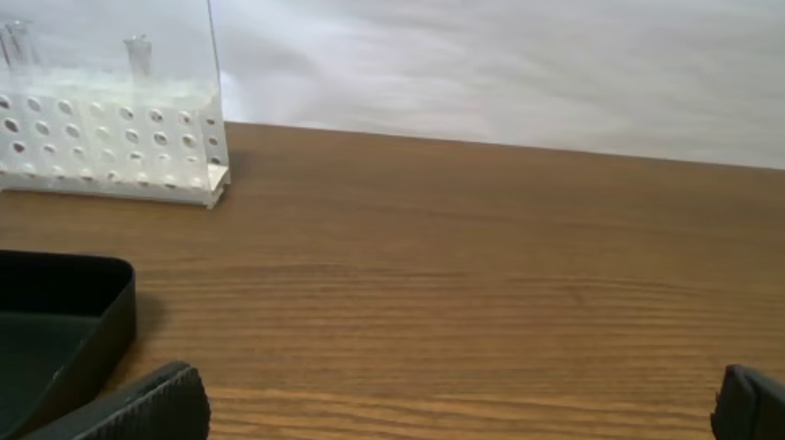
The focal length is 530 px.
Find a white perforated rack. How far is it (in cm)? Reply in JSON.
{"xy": [83, 132], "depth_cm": 41.1}
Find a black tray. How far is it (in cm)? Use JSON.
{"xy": [39, 305], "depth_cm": 32.1}
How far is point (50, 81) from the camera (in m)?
0.410
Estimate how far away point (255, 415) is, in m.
0.283
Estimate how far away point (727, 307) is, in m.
0.419
